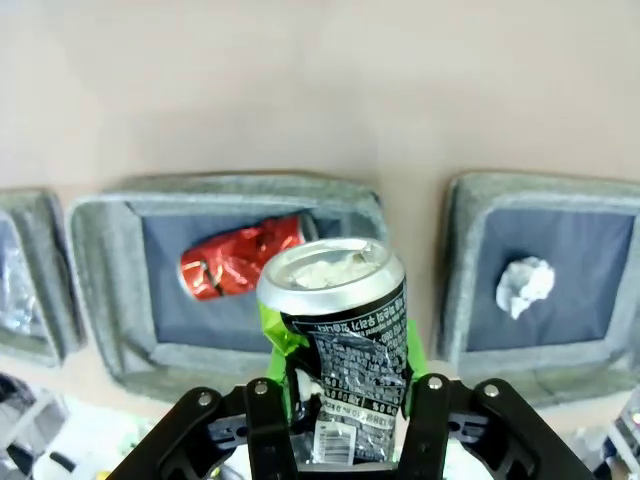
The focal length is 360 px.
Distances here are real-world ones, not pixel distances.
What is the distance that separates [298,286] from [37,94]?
43.9 centimetres

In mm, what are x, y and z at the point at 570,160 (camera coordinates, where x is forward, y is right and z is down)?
(302, 255, -88)

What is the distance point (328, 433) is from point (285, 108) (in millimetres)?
277

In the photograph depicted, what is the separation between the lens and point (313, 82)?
30.6 cm

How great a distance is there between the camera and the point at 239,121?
0.322 meters

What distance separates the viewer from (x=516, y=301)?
30.5 centimetres

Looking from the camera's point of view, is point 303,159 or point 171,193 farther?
point 303,159

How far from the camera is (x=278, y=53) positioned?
0.299 m

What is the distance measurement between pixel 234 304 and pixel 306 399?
0.273m

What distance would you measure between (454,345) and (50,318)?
43.4cm

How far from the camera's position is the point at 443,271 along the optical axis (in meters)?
0.351

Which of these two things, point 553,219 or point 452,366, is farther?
point 553,219

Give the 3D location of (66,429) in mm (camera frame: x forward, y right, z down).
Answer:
(548, -502, 364)

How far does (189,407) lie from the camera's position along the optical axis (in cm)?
9.8

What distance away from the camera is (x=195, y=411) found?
0.096 metres

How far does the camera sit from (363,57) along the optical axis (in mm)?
294

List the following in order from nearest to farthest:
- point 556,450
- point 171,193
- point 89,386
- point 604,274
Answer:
1. point 556,450
2. point 171,193
3. point 604,274
4. point 89,386

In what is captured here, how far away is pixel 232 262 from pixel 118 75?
233mm

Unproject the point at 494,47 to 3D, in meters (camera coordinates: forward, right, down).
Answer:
(0.278, 0.164, -0.185)

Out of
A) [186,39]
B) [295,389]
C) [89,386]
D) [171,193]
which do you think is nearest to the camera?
[295,389]

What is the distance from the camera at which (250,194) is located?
0.268 metres

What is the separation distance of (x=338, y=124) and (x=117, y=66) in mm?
239

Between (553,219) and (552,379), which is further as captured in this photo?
(552,379)
